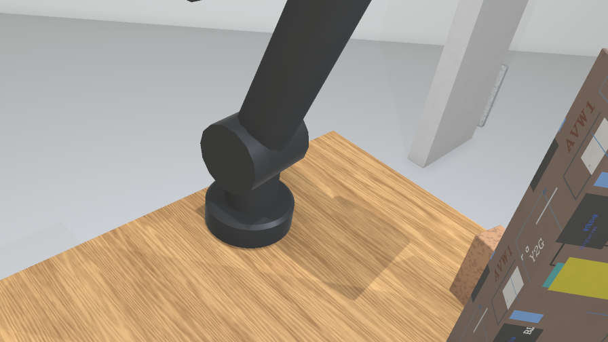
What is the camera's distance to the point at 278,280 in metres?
0.51

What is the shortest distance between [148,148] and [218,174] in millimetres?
1808

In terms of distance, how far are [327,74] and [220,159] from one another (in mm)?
140

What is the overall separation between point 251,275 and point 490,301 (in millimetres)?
234

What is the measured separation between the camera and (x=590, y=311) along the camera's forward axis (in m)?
0.34

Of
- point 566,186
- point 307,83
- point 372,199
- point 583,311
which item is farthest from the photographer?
point 372,199

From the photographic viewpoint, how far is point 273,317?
18.73 inches

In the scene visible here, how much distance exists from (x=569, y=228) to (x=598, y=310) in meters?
0.08

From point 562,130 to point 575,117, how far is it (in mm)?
15

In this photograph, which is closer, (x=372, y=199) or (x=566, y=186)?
(x=566, y=186)

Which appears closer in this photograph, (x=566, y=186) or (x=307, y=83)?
(x=566, y=186)

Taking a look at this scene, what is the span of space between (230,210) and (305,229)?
95mm

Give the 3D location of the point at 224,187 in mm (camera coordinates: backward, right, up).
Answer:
(-508, -81, -17)

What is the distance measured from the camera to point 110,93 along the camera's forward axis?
8.266 ft

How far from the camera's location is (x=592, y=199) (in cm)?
28.5

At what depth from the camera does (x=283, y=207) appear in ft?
1.80

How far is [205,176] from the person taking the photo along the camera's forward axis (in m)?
2.11

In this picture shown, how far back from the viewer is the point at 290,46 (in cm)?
39.2

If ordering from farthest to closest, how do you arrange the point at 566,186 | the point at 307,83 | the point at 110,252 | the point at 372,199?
the point at 372,199
the point at 110,252
the point at 307,83
the point at 566,186

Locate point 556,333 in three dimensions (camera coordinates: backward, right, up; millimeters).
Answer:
(-359, 181, -117)

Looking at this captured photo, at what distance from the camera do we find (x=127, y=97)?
251.6cm

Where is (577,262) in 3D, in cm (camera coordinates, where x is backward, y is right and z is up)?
(-31.6, 17.2, -5.8)

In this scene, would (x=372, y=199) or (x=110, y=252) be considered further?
(x=372, y=199)
